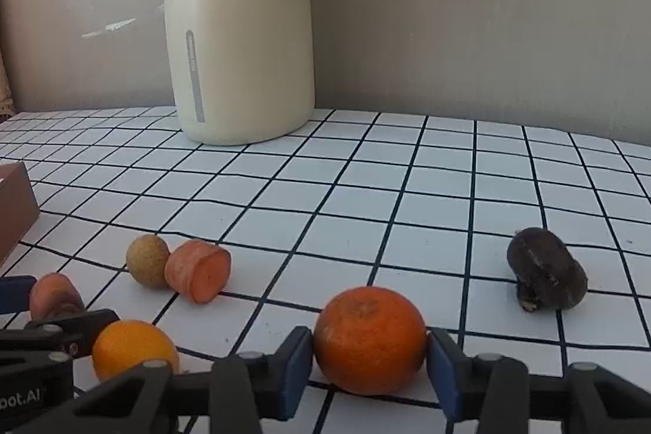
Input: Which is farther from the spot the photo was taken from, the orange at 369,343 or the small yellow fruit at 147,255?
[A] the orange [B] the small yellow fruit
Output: [B]
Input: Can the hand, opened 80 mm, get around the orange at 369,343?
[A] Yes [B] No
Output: [A]
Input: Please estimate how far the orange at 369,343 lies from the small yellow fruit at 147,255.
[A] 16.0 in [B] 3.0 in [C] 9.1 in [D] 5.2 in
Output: [D]
